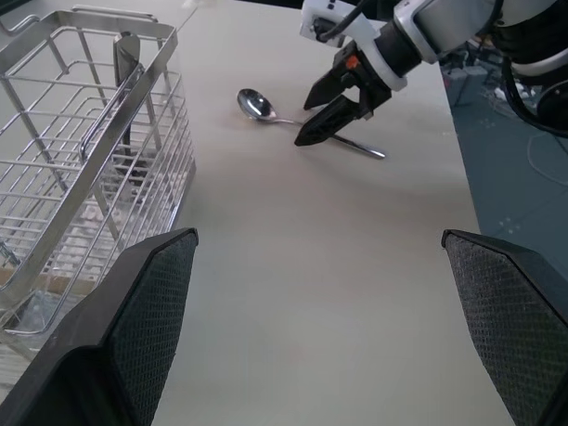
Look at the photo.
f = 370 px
How far is point (97,292) from where the picture was taken (centimeters)? Format: JSON Answer: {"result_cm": 6.6}
How far is point (100,146) from where the picture was taken (centimeters)? Format: JSON Answer: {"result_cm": 16.8}
How far is point (453,183) from where the picture was taken (centimeters)? Format: JSON Answer: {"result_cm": 36.9}
How far is point (562,79) from where the picture was taken (centimeters)? Format: JSON Answer: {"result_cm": 30.5}
How far is point (149,242) from where the picture was taken (centimeters)? Format: JSON Answer: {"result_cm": 8.4}
How far is point (355,179) from where the picture was taken (centimeters)? Format: JSON Answer: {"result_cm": 36.0}
what depth is point (123,297) at
Use centimeters. Format: JSON Answer: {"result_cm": 6.4}
How much is the distance from point (562,79) to point (123,297) (centimeters)? Format: JSON Answer: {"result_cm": 38.0}
